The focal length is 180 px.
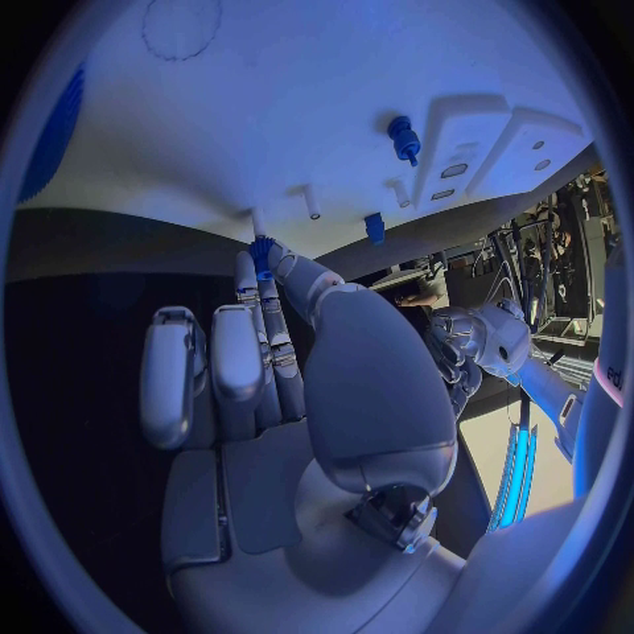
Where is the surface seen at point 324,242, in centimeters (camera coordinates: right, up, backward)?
(1.6, 7.7, -22.3)

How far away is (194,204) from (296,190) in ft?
0.22

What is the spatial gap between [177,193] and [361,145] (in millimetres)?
108

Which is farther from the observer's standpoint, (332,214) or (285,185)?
(332,214)

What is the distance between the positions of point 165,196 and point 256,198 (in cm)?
5.9

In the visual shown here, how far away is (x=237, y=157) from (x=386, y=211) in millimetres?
156

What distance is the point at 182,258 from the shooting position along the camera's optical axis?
0.16 meters

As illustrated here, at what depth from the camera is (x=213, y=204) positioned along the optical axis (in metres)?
0.10

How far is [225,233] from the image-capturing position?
0.14 meters

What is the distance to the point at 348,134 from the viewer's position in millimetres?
74

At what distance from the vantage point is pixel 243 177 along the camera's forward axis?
0.09 m

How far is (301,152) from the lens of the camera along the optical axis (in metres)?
0.08

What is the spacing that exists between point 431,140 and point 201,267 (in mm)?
251

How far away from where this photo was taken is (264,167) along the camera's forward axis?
8.4cm

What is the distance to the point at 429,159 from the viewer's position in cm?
8.6

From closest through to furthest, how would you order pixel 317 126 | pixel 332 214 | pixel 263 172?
pixel 317 126, pixel 263 172, pixel 332 214

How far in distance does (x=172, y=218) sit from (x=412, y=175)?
0.18 m

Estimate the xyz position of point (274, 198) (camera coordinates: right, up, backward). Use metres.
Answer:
(-0.027, 0.067, -0.114)

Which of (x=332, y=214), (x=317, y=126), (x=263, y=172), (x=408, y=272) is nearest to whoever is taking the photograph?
(x=317, y=126)

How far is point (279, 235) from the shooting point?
17.1 centimetres

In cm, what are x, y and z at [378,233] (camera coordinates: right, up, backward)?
(6.8, 6.9, -16.9)

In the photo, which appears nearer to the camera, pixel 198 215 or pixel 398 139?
pixel 398 139

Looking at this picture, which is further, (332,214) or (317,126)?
(332,214)
